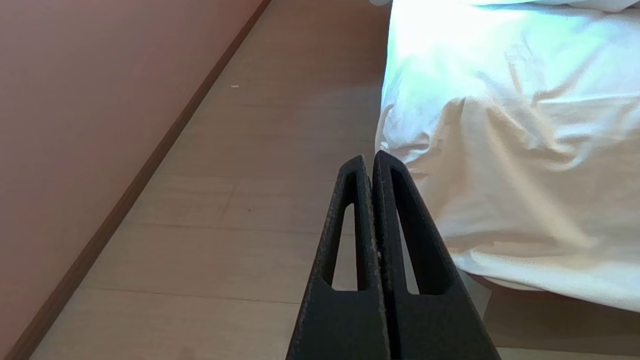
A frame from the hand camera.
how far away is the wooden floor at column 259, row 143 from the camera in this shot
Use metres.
1.288 metres
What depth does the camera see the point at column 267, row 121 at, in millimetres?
1387 millimetres
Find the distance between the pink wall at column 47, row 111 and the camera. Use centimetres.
84.4 centimetres
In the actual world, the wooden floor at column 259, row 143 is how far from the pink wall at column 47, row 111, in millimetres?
575 millimetres
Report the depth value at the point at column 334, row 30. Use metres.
1.950 metres
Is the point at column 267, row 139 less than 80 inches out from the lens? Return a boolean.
true
